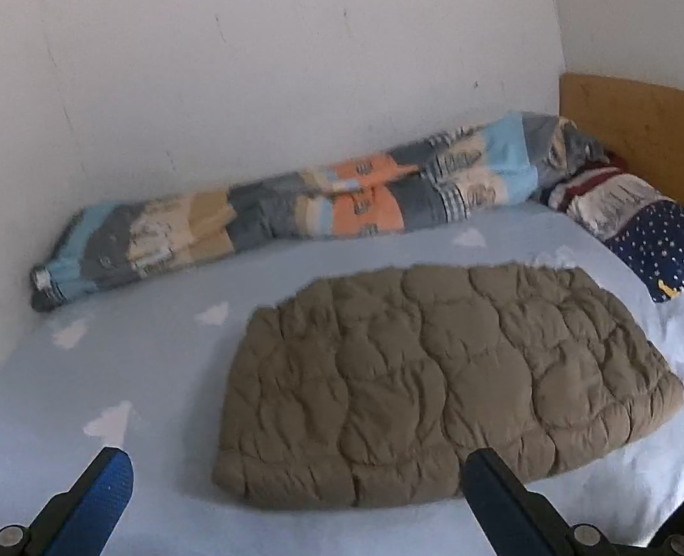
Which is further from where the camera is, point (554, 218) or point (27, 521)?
point (554, 218)

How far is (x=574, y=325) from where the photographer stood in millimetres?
418

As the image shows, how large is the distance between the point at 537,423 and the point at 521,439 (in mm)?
23

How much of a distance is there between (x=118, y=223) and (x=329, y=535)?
1.063m

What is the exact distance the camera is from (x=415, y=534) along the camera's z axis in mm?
321

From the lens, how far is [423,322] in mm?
442

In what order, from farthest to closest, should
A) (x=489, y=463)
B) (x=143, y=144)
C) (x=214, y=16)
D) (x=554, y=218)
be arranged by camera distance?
(x=143, y=144) > (x=214, y=16) > (x=554, y=218) > (x=489, y=463)

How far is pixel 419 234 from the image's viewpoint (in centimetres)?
96.2

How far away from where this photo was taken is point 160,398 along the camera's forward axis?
0.537 m

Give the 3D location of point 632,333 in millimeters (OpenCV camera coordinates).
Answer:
(365, 51, 388)

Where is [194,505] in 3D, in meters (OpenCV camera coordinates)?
(-0.164, 0.254, 0.365)

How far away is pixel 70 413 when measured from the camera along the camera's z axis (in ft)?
1.701

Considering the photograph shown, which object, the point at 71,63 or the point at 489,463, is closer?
the point at 489,463

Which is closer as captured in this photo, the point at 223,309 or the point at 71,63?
the point at 223,309

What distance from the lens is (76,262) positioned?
0.902 metres

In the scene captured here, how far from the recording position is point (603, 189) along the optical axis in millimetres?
923

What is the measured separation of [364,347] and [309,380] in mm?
70

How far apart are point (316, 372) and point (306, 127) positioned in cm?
113.9

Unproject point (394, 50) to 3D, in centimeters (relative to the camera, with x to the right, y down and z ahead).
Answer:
(20.9, -82.8, 124.0)

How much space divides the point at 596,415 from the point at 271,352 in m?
0.376

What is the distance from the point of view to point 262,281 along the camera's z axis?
0.837 metres

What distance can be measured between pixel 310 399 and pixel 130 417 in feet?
1.065

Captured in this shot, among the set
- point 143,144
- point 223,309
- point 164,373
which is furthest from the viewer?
point 143,144
